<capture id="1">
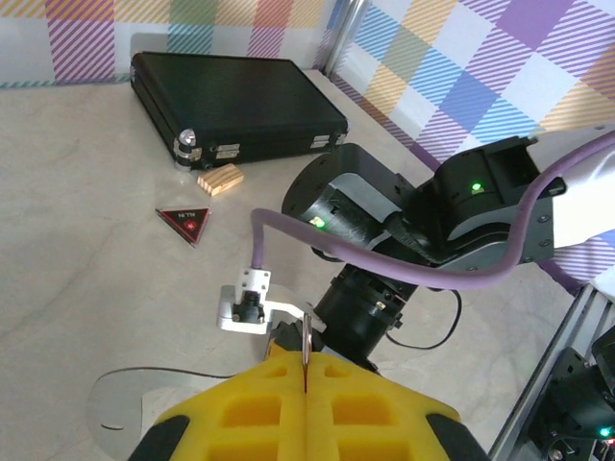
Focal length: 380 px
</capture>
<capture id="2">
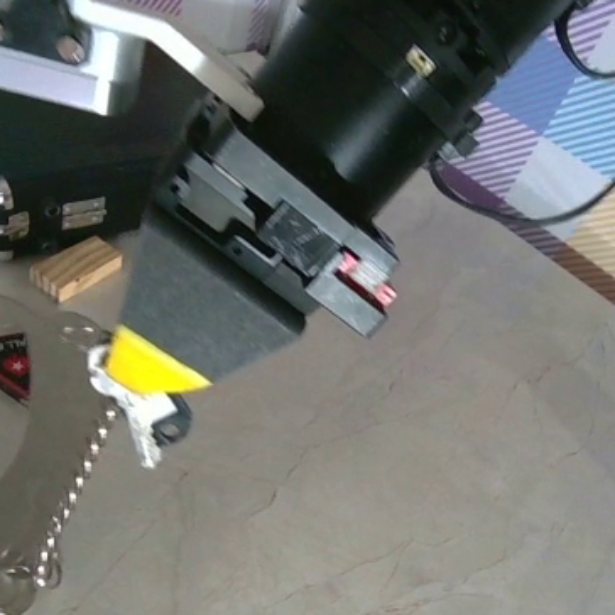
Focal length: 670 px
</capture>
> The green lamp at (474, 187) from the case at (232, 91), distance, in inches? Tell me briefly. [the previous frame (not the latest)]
Straight line: 16.7 inches.
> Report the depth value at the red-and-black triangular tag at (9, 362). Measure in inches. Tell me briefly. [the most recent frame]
About 15.8 inches from the camera.
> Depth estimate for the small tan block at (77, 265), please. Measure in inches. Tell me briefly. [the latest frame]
Roughly 18.3 inches.
